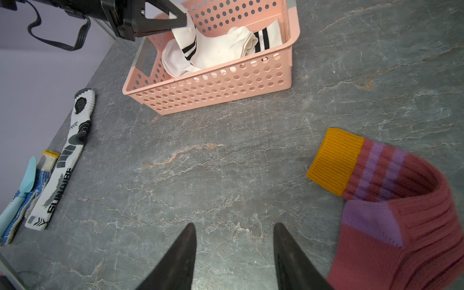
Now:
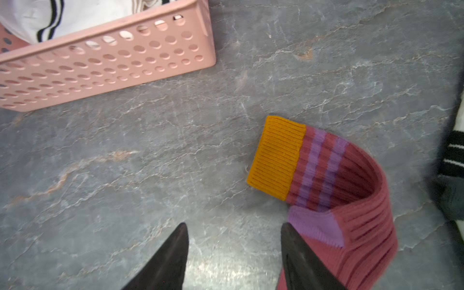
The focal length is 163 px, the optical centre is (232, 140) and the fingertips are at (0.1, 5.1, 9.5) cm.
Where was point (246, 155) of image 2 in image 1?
[307, 157]
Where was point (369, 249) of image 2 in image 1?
[434, 253]
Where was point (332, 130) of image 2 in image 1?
[392, 145]
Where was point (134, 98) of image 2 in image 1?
[226, 110]
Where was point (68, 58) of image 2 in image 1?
[190, 84]
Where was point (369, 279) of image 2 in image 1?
[434, 285]
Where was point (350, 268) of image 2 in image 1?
[410, 270]
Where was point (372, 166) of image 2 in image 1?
[432, 171]
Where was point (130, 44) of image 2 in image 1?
[233, 74]
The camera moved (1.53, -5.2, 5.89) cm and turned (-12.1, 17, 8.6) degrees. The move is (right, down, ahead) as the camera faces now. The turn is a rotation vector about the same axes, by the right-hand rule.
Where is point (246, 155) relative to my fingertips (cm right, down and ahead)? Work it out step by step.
Match in image 1: (307, 157)
Lens distortion: small
Without the rotation = (307, 157) rotated by (12.1, -17, -8.6) degrees = (253, 115)
Shift in y = 115 - 155 = -40 px
Pixels from centre = 115 - 140 = -25 px
Depth = (focal length * move down - pixels from centre * move ahead) / shift = (163 * (-5.2) - (-25) * 5.89) / (-40) = (-847.6 - (-147.25)) / (-40) = -700.35 / (-40) = 17.5 cm
Right of the camera ≈ 1.4 cm
Down from the camera ≈ 1.5 cm
Offset = (right, down, depth) - fingertips = (1.4, 1.5, 17.5) - (0.1, 5.1, 9.5) = (1.3, -3.6, 8.0) cm
Is that point where the fingertips would close? no
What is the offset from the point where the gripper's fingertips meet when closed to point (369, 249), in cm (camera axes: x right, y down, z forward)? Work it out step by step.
Match in image 1: (434, 253)
Lens distortion: small
Without the rotation = (434, 253) rotated by (12.1, -17, -8.6) degrees = (340, 170)
Shift in y = 170 - 249 = -79 px
Pixels from centre = 170 - 140 = 30 px
Depth = (focal length * move down - pixels from centre * move ahead) / shift = (163 * (-5.2) - 30 * 5.89) / (-79) = (-847.6 - 176.7) / (-79) = -1024.3 / (-79) = 13.0 cm
Right of the camera ≈ 11.0 cm
Down from the camera ≈ 8.1 cm
Offset = (right, down, depth) - fingertips = (11.0, 8.1, 13.0) - (0.1, 5.1, 9.5) = (10.9, 3.0, 3.5) cm
Is that point where the fingertips would close? no
